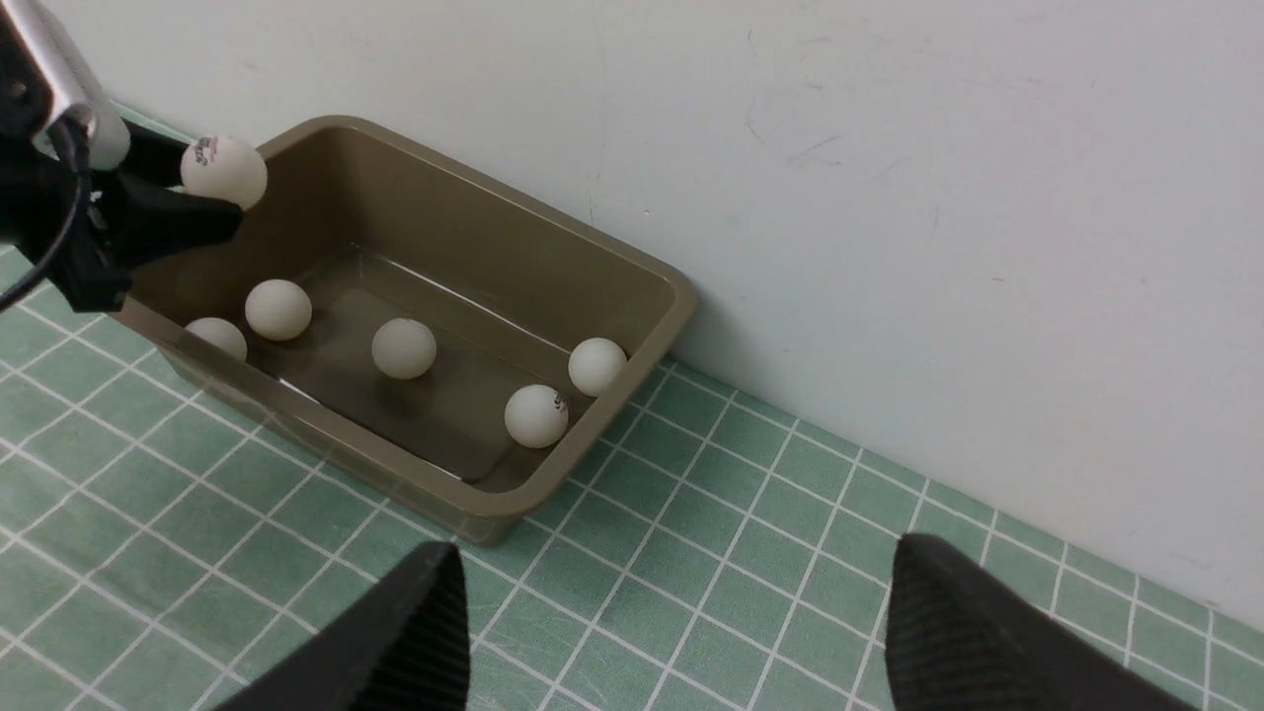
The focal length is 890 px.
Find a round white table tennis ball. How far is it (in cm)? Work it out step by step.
Pixel: (221, 164)
Edge pixels: (217, 197), (234, 137)
Size in the image = √((234 − 217)² + (197 − 137)²) = 62 px
Physical size ≈ 3.3 cm
Depth = focal length × physical size / size in the image = 890 × 3.3 / 62 = 47.4 cm
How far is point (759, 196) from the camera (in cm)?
53.5
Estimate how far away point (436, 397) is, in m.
0.587
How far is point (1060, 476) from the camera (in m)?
0.568
